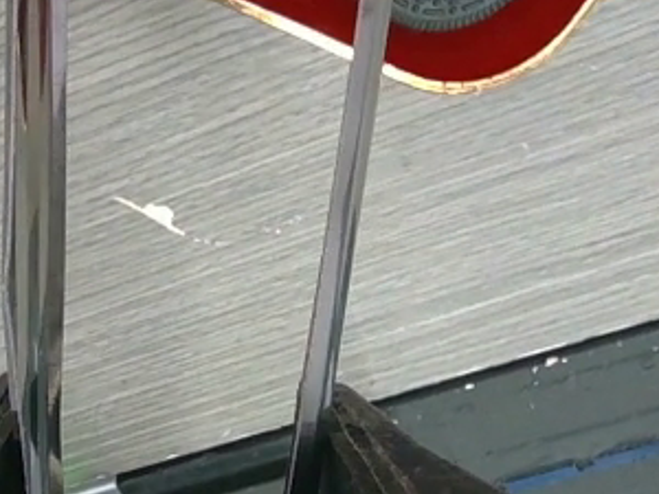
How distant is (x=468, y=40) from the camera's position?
0.216 meters

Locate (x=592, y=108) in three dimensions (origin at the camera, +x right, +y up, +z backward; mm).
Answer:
(71, 37, -251)

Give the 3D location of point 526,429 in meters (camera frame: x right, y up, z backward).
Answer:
(0.070, -0.067, -0.324)

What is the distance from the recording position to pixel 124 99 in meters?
0.223

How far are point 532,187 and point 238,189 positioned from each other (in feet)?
0.282

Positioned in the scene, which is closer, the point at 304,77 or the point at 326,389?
the point at 326,389

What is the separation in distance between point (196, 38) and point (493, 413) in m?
0.176

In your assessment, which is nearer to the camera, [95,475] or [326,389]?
[326,389]

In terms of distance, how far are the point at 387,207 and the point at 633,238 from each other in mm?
79

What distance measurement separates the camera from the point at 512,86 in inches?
9.54

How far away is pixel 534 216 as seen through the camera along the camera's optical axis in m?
0.269

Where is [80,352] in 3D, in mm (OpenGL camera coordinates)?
(-81, -34, -270)

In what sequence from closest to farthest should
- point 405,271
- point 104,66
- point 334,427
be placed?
point 334,427, point 104,66, point 405,271

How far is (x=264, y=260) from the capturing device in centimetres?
26.2

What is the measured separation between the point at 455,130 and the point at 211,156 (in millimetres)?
67

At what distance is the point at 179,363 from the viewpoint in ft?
0.919

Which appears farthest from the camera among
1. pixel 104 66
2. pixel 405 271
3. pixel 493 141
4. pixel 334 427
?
pixel 405 271

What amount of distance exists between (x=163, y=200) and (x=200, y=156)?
0.69 inches

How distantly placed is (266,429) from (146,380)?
0.049 m

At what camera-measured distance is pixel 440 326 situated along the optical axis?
0.948 feet

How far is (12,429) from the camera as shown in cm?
11.0

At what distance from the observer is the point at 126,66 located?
0.218 m

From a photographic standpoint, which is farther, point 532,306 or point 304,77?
point 532,306
